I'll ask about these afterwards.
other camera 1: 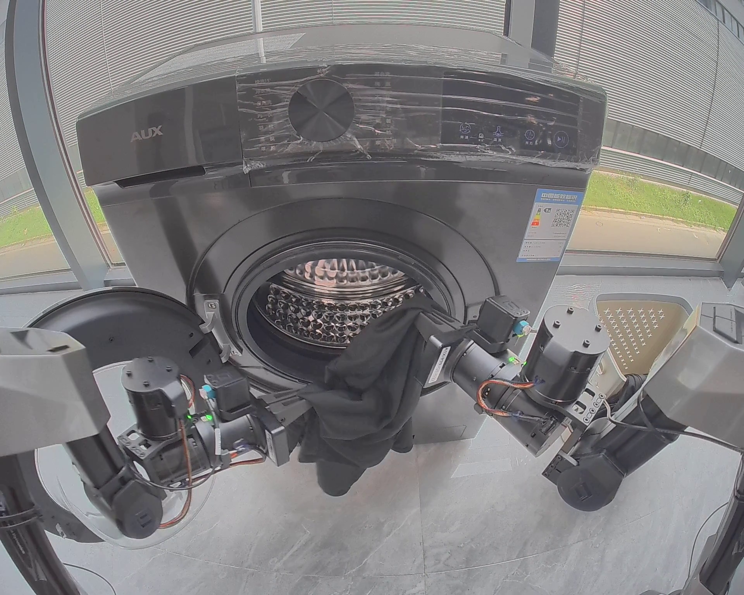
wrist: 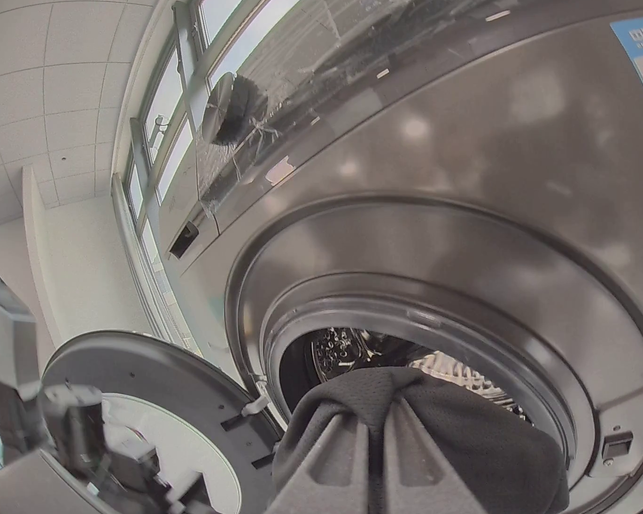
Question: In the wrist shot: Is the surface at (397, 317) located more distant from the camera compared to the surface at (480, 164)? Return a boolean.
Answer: True

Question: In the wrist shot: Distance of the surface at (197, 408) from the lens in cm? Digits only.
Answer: 28.2

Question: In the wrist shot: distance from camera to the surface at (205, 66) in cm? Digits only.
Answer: 127.9

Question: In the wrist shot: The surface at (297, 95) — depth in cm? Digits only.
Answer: 13.2

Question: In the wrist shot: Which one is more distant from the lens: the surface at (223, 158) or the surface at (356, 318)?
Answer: surface at (223, 158)

